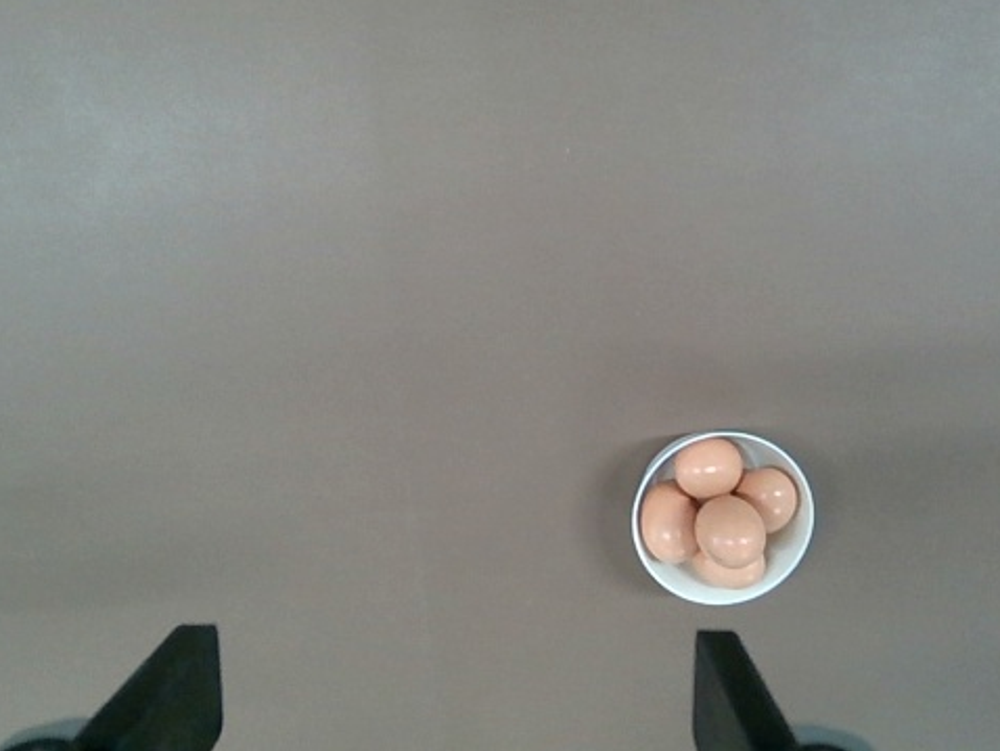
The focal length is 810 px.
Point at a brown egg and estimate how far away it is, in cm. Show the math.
Pixel: (668, 511)
Edges: (668, 482), (668, 561)
Span in the image = 561 - 482 = 79 px
Real span ≈ 5.1 cm
Depth = focal length · real span / span in the image = 810 · 5.1 / 79 = 52.3 cm
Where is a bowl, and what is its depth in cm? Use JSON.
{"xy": [785, 553], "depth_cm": 53.1}
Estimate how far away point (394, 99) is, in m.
0.523
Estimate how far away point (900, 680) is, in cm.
58.9
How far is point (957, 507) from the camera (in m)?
0.568
